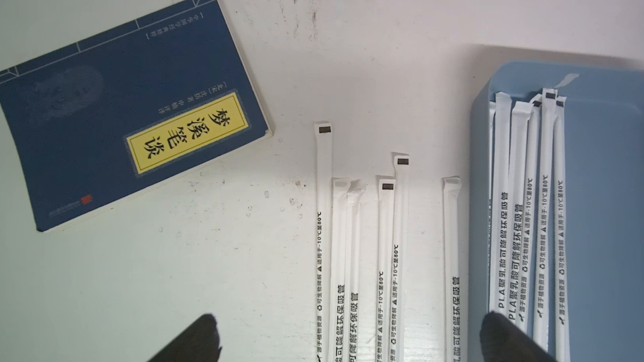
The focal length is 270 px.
Looking at this frame, how far are the fingertips from the navy notebook?
1) 340 millimeters
2) 484 millimeters
3) 239 millimeters
4) 168 millimeters
Answer: 3) 239 millimeters
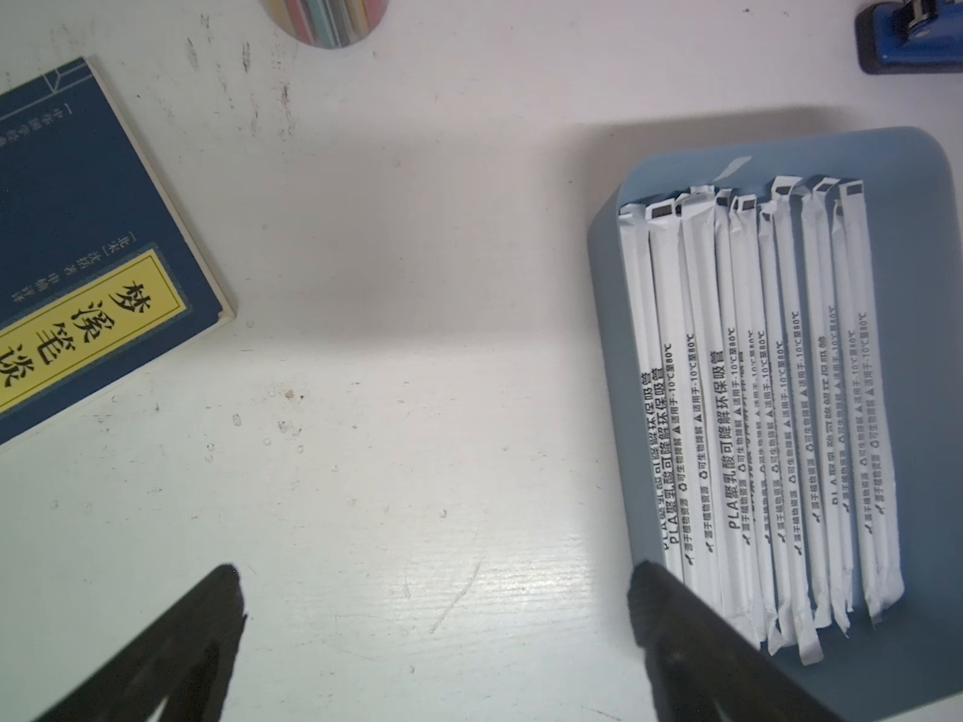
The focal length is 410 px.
Looking at this frame, how far are the fingertips from the smooth grey-blue storage box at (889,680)?
1) 280 millimeters
2) 170 millimeters
3) 460 millimeters
Answer: 1) 280 millimeters
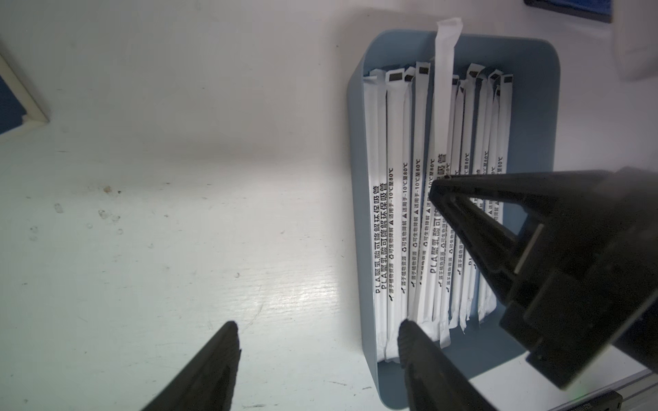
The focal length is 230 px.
Looking at this frame, how far are the fingertips from the smooth grey-blue storage box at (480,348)?
1) 106 millimeters
2) 229 millimeters
3) 493 millimeters
Answer: 2) 229 millimeters
